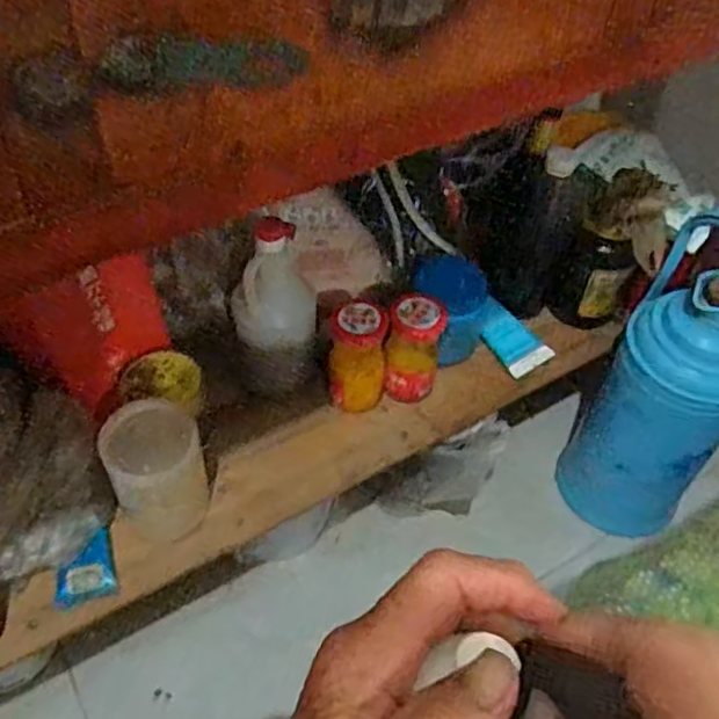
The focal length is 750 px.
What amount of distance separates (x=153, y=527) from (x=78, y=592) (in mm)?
88

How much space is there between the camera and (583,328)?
914mm

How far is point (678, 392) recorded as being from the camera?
0.812m

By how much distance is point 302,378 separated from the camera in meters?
0.810

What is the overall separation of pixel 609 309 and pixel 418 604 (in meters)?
0.704

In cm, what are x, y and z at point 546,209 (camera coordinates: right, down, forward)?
(21.6, -17.3, 86.4)

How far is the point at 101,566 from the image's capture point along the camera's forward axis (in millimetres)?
709

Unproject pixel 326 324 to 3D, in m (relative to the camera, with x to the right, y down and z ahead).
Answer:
(-0.036, -0.038, 0.814)

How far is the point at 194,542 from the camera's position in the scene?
0.735 metres

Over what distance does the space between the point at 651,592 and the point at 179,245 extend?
0.581m

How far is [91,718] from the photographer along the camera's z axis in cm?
85.3

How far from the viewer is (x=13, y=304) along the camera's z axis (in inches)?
26.25

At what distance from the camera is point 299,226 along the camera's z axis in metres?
0.891

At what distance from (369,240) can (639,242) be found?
30.9 centimetres

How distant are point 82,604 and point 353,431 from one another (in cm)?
31.5

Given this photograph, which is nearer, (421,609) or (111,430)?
(421,609)

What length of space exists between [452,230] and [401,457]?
0.938ft

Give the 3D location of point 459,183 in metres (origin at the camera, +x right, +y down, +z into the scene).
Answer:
(0.119, -0.209, 0.890)

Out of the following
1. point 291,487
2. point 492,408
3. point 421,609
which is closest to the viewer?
point 421,609

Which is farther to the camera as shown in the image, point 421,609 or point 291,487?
point 291,487

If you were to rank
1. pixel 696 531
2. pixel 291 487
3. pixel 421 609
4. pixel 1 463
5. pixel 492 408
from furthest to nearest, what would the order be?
pixel 492 408 → pixel 291 487 → pixel 1 463 → pixel 696 531 → pixel 421 609

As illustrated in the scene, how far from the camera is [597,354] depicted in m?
0.904
